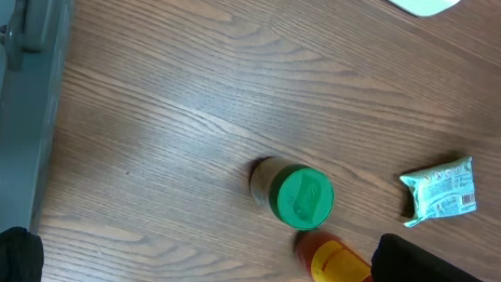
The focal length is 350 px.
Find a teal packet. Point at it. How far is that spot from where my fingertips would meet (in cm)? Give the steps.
Where the fingertips would meet: pixel (200, 249), depth: about 9.5 cm
Teal packet: pixel (442, 184), depth: about 47.6 cm
Forward = object depth - fingertip depth = 47.6 - 9.5 = 38.1 cm
Right of the fingertips: about 32.6 cm
Down from the fingertips: about 4.7 cm
Total distance = sqrt(forward^2 + right^2 + down^2) = sqrt(38.1^2 + 32.6^2 + 4.7^2) = 50.4 cm
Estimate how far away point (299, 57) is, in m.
0.448
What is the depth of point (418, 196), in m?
0.471
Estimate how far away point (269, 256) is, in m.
0.452
